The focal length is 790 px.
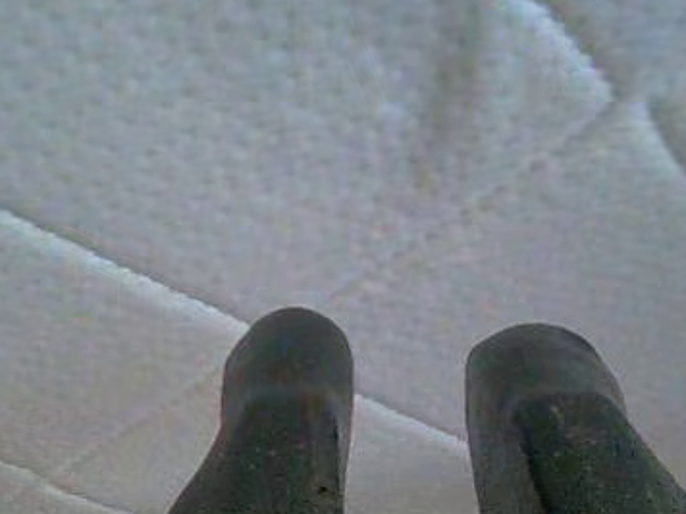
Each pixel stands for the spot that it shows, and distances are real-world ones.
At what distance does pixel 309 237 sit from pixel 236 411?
9.3 cm

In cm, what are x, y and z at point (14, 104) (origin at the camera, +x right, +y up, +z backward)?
(-5.8, 2.7, -14.0)

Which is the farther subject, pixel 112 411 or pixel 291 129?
pixel 112 411

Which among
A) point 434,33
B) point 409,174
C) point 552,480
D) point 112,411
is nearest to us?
point 552,480

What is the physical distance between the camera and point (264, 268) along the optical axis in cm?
17.6

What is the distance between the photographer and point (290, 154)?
6.02 inches

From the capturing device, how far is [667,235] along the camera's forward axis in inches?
7.06

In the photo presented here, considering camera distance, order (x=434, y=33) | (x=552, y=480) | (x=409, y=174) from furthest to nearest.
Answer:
(x=409, y=174), (x=434, y=33), (x=552, y=480)

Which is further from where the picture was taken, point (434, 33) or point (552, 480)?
point (434, 33)

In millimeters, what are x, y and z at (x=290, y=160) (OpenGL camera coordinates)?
(-10, 18, -154)

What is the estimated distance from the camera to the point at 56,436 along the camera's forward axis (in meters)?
0.220

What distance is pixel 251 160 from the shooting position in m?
0.153

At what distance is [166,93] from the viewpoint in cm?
14.1

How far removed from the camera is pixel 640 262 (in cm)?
18.6

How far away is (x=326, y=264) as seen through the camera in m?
0.176

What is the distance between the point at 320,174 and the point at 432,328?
60mm

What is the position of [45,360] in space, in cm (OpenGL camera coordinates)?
(-7.5, -2.6, -19.4)

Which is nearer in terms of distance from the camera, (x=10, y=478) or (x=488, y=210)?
(x=488, y=210)

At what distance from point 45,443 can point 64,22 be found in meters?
0.137

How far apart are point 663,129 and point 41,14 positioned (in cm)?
11.7

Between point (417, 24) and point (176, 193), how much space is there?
0.058 m

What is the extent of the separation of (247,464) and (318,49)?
88 millimetres

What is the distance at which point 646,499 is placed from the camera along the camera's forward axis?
0.063 m
